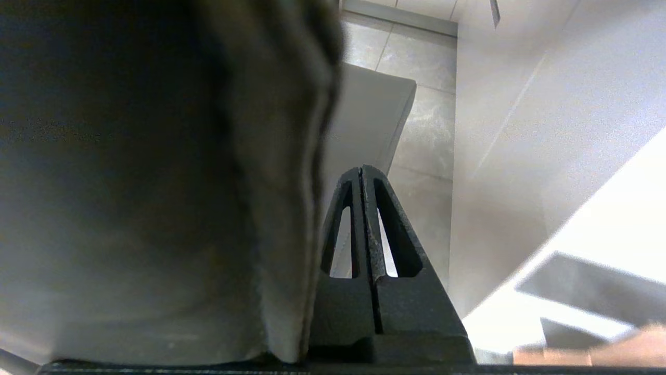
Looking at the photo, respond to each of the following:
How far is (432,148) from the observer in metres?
1.246

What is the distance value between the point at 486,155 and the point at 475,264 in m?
0.292

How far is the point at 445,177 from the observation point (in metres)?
1.153

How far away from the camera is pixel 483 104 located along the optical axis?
1.010 m

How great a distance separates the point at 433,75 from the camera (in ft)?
5.258

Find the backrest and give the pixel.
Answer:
[156, 182]

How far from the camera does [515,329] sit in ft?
2.259

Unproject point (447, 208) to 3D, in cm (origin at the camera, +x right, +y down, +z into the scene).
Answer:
(34.5, 5.9, 105.4)

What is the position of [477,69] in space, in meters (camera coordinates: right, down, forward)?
(0.521, -0.449, 1.249)

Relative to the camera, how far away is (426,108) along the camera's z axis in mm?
1418

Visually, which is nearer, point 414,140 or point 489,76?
point 489,76

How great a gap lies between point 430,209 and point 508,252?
1.644ft

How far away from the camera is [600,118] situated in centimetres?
40.4

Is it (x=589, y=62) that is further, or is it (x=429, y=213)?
(x=429, y=213)

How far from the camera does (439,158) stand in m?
1.214

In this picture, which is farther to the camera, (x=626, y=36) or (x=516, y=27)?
(x=516, y=27)

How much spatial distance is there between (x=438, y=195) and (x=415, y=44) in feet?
3.512

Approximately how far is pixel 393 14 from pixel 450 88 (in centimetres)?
70.6
